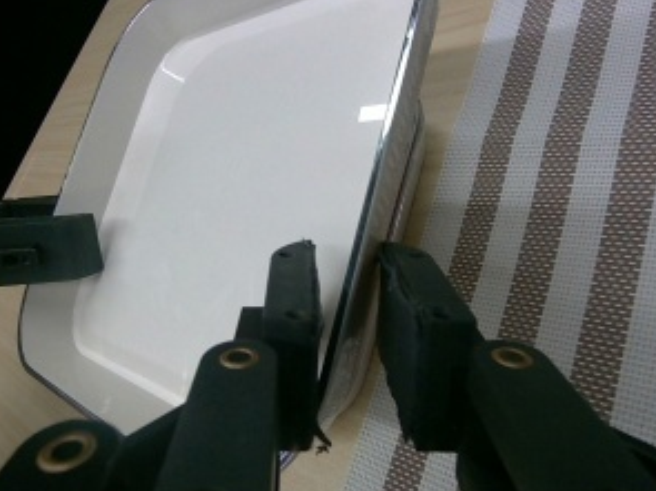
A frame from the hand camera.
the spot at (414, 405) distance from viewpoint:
7.5 cm
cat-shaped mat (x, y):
cat-shaped mat not visible
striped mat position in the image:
(632, 183)
